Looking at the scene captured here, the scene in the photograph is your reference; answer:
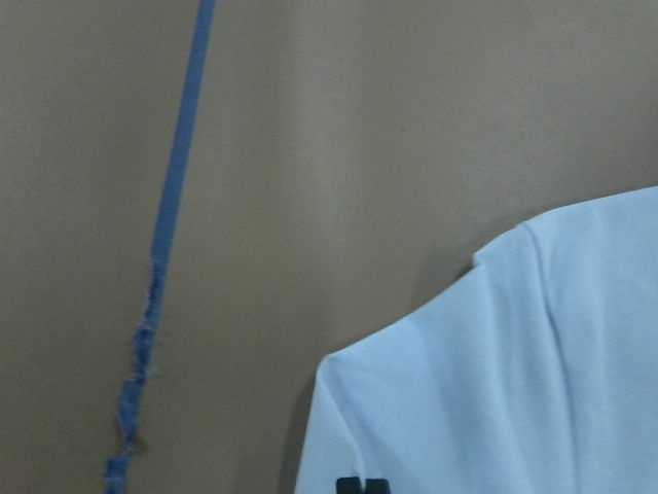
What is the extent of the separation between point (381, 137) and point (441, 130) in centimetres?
3.4

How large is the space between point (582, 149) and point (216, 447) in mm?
245

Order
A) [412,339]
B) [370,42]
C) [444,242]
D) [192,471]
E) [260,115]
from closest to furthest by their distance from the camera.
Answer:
[192,471] → [412,339] → [444,242] → [260,115] → [370,42]

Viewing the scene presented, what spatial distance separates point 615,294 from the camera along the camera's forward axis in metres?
0.237

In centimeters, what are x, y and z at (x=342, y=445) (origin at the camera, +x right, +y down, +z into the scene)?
(0.5, 7.8, 19.1)

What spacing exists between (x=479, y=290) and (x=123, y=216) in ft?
0.593

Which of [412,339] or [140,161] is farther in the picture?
[140,161]

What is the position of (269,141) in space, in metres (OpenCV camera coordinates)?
(-0.033, -0.059, 0.262)

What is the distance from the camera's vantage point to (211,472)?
0.201 metres

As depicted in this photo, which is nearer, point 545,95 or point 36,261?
point 36,261

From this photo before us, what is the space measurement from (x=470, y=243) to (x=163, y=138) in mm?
173

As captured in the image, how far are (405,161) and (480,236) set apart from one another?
0.057 m

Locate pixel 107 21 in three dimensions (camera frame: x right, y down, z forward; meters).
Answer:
(-0.135, -0.139, 0.290)

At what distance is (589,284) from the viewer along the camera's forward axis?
239 mm

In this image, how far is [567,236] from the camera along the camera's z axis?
0.247 meters

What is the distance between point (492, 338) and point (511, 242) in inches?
1.99

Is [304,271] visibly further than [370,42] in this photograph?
No

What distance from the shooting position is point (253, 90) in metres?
0.275

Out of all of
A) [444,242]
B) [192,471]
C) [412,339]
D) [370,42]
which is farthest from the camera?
[370,42]

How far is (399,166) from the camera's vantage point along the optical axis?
0.853 feet

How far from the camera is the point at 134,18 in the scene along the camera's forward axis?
29.2 centimetres

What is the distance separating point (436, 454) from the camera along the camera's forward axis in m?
0.206

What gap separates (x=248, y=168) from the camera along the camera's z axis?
25.6cm
